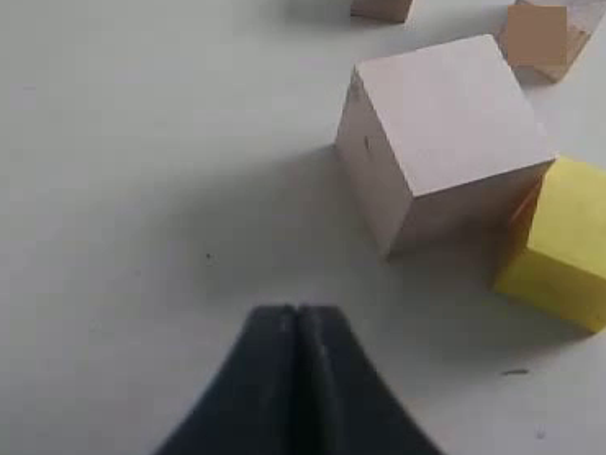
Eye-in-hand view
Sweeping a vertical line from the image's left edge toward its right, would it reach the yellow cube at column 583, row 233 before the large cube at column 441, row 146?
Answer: No
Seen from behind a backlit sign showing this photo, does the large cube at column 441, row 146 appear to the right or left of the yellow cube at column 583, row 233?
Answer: Right
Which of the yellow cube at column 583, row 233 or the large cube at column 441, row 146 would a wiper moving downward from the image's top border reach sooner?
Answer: The large cube
